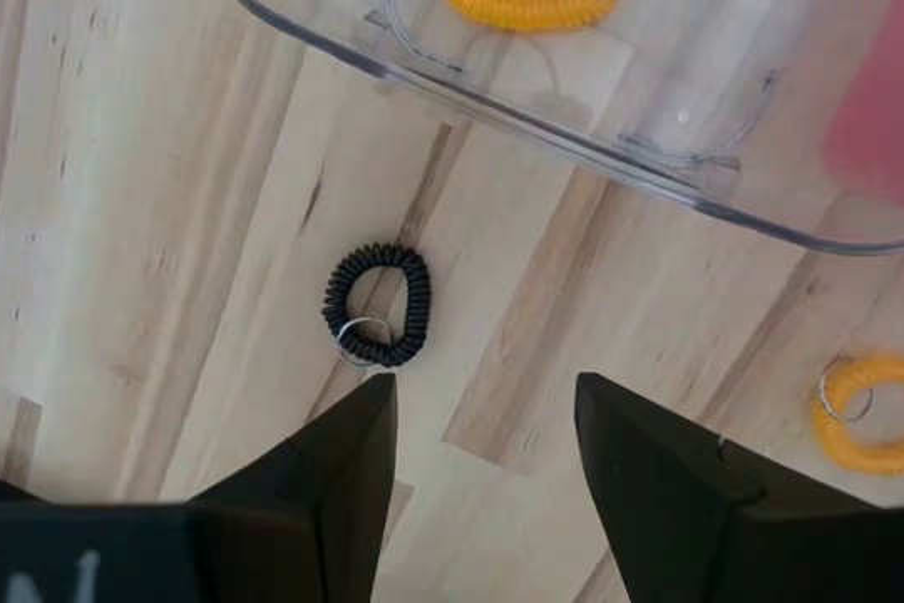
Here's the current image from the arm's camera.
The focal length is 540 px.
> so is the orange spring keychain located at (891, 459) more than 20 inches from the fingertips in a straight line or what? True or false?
False.
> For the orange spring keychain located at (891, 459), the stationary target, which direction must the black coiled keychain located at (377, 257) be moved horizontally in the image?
Right.
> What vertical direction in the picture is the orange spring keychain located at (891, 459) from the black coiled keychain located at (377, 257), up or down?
Down.
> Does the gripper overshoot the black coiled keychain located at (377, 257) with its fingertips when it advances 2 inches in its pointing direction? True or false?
False.
